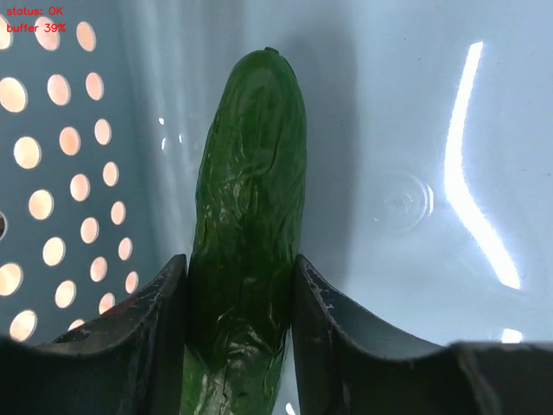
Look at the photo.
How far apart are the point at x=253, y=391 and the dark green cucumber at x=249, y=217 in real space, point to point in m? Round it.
About 0.05 meters.
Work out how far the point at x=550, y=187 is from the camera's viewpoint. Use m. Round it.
About 0.13 meters.
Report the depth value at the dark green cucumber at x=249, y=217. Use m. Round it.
About 0.11 meters.
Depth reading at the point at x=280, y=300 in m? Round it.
About 0.12 meters.
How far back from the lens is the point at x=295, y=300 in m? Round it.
About 0.11 meters.
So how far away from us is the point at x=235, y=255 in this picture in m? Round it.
About 0.11 meters.
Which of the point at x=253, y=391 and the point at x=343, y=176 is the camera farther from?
The point at x=343, y=176.
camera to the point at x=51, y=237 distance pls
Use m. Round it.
About 0.10 meters.
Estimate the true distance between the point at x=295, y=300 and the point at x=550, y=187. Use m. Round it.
About 0.09 meters.
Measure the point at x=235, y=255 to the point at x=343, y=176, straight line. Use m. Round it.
About 0.05 meters.
